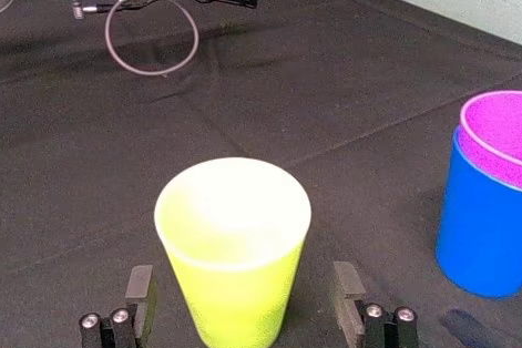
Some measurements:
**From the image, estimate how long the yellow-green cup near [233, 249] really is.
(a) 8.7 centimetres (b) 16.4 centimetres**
a

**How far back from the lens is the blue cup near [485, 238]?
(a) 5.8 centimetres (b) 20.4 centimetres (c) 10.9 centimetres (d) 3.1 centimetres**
b

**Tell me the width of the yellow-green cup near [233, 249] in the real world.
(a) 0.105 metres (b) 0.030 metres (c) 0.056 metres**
c

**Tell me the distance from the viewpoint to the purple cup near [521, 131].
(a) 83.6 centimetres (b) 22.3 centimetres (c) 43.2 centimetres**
b

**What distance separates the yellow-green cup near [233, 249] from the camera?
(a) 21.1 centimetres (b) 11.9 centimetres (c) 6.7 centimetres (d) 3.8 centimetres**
a

